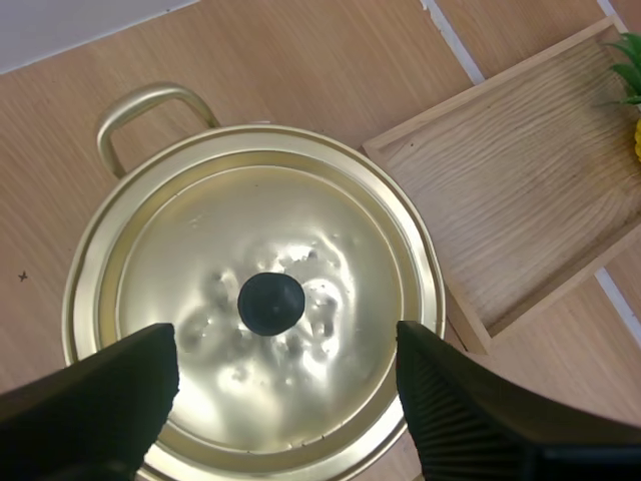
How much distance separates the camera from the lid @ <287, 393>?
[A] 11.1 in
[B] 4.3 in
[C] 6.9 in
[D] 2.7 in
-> C
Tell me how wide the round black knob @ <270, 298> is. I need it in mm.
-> 27 mm
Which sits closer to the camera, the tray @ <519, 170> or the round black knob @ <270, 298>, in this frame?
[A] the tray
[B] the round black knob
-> B
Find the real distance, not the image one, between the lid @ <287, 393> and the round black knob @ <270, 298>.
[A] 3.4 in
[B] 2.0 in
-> B
